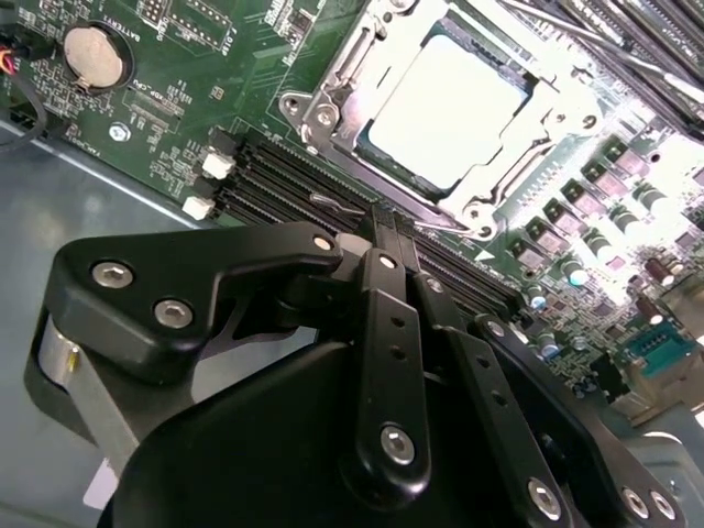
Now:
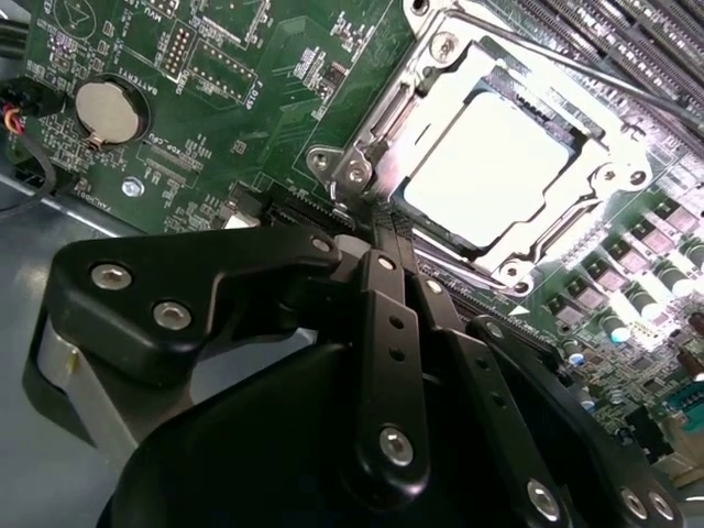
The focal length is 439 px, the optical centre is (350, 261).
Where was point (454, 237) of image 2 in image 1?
[419, 180]
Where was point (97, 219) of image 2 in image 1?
[87, 163]
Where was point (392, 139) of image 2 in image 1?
[356, 82]
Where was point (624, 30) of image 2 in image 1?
out of view
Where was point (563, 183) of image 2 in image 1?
[518, 125]
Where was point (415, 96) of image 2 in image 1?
[375, 40]
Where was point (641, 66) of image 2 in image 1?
[587, 11]
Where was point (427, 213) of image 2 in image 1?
[393, 157]
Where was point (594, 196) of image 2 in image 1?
[548, 139]
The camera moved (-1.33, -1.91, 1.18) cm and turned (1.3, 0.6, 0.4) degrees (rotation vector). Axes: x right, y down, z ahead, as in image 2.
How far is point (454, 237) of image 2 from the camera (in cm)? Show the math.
In image 1: (419, 180)
Lens distortion: small
Corrected for the turn = (419, 180) rotated by (-1.3, -0.6, -0.4) degrees = (414, 190)
Shift in y = 190 - 237 = -47 px
Pixels from centre = 190 - 261 = -71 px
Depth = (focal length · move down - pixels from centre · move ahead) / shift = (439 · (-1.91) - (-71) · 1.18) / (-47) = (-838.49 - (-83.78)) / (-47) = -754.71 / (-47) = 16.1 cm
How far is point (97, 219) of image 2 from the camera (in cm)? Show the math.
In image 1: (87, 163)
Lens distortion: small
Corrected for the turn = (87, 163) rotated by (-1.3, -0.6, -0.4) degrees = (81, 175)
Shift in y = 175 - 219 = -44 px
Pixels from centre = 175 - 261 = -86 px
Depth = (focal length · move down - pixels from centre · move ahead) / shift = (439 · (-1.91) - (-86) · 1.18) / (-44) = (-838.49 - (-101.48)) / (-44) = -737.01 / (-44) = 16.8 cm
